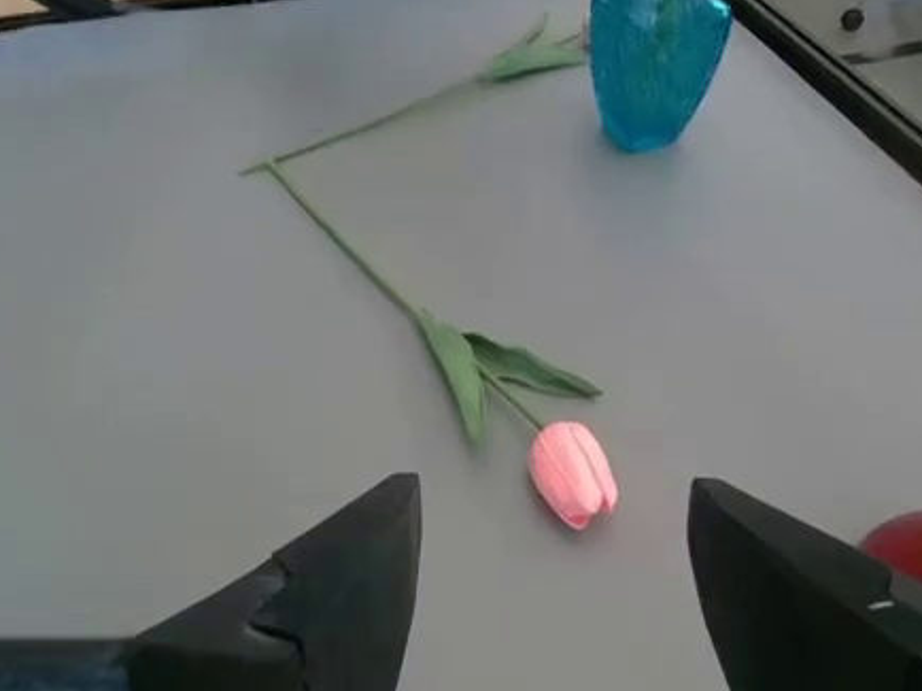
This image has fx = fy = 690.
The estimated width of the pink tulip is 3cm.
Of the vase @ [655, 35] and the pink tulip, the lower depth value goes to the pink tulip.
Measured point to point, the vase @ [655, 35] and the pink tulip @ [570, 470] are 27cm apart.
